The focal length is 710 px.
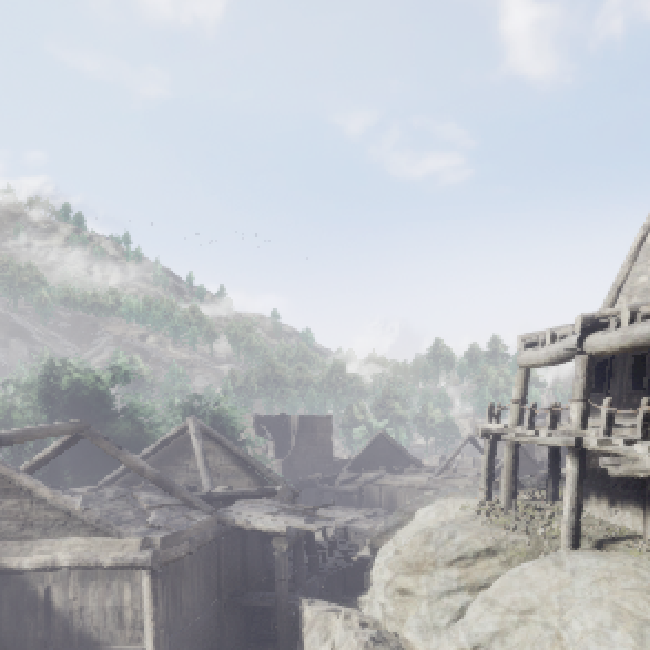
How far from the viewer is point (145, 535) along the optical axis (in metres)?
20.8

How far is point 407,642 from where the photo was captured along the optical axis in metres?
16.1

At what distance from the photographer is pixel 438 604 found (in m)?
16.3

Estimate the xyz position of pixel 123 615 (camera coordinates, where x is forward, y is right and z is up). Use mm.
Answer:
(19812, -5249, -7956)

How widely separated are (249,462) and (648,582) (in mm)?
24213

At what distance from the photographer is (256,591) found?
27.9 meters

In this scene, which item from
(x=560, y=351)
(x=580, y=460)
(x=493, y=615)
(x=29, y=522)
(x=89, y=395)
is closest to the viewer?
(x=493, y=615)

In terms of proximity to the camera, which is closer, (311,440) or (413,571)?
(413,571)

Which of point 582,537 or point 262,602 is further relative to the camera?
point 262,602

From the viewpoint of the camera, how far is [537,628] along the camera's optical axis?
12.0 metres

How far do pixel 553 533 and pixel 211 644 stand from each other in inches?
507

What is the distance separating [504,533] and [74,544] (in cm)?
1170

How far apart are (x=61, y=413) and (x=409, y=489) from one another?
902 inches

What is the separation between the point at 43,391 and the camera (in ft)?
133

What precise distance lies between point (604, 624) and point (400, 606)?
7829 mm

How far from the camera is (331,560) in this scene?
31.2m

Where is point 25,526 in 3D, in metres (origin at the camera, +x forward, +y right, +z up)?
(20.94, -7.89, -5.70)

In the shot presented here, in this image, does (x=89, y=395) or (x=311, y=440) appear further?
(x=311, y=440)

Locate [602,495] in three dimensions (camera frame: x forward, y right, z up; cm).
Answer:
(1782, 753, -467)

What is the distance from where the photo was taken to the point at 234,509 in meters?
25.9

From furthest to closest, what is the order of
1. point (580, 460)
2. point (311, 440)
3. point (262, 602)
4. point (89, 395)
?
point (311, 440) → point (89, 395) → point (262, 602) → point (580, 460)

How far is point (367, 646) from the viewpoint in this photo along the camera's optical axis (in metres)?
15.9

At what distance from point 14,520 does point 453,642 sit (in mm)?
13208
